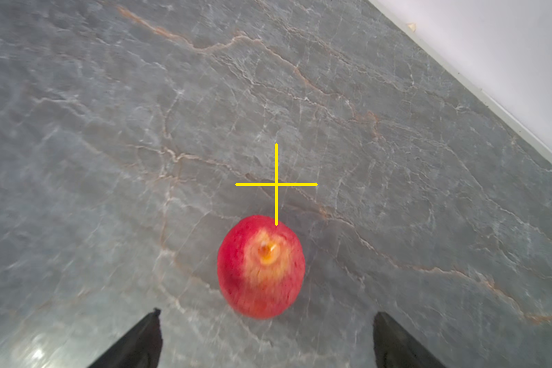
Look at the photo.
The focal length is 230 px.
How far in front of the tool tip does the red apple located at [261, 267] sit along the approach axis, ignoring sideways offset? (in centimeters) 3.3 cm
